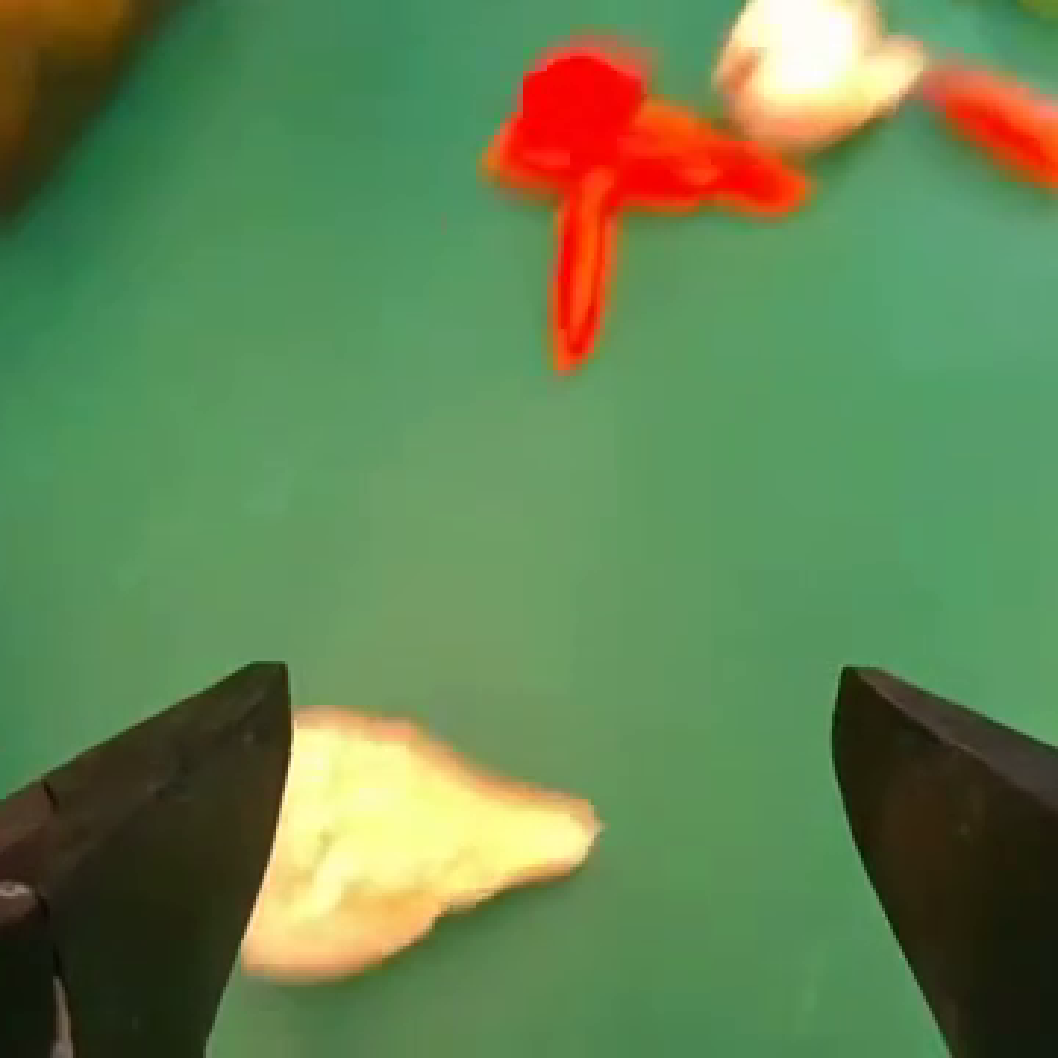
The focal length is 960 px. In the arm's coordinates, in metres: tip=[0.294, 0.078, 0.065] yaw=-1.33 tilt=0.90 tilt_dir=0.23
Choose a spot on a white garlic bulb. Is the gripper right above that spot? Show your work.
White garlic bulb: pixel (812, 74)
Going straight down, the gripper lands at: (540, 837)
Offset right in the picture ≈ 0.078 m
Offset up in the picture ≈ 0.200 m
Picture right, in the arm's axes = (cos(yaw), sin(yaw)) = (cos(-1.33), sin(-1.33)) = (0.238, -0.971)
Picture up, in the arm's axes = (-sin(yaw), cos(yaw)) = (0.971, 0.238)
Move = offset right × picture right + offset up × picture up = 0.078 × (0.238, -0.971) + 0.200 × (0.971, 0.238) = (0.213, -0.028) m
Goal = tip + move = (0.294, 0.078) + (0.213, -0.028) = (0.507, 0.050) m
Length of the move = √(0.213² + (-0.028)²) = 0.215 m
Lined up (within 0.02 m)? 0.215 ≥ 0.02, so no
